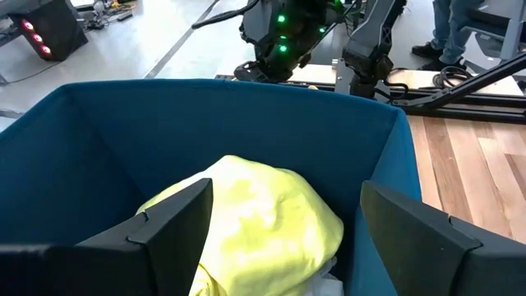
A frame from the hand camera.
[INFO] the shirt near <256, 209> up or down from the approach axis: Down
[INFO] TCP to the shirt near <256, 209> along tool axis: 0.17 m
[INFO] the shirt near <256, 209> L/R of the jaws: Left
